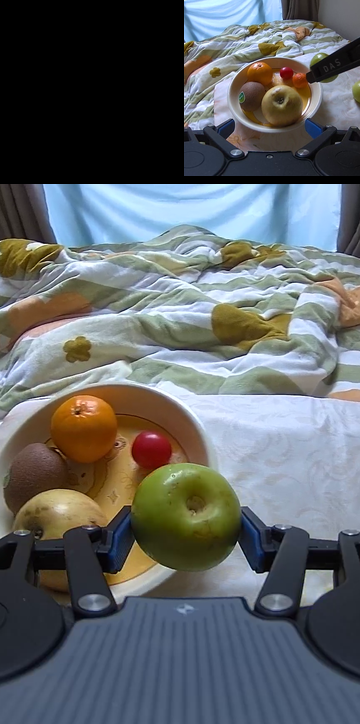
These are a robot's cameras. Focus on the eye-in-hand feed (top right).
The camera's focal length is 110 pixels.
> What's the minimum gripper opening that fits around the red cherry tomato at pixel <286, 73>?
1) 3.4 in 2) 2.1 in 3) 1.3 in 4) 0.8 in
3
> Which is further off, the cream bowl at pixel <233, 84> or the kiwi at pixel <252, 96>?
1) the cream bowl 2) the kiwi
1
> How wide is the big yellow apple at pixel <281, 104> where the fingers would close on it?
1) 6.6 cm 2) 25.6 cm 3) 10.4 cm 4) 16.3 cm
1
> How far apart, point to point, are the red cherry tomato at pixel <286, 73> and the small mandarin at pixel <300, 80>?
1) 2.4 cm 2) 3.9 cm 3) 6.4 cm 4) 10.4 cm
2
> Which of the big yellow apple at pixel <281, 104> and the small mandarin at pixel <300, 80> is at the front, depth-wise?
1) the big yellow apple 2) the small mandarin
1
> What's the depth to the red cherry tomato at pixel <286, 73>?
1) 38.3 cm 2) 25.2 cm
2
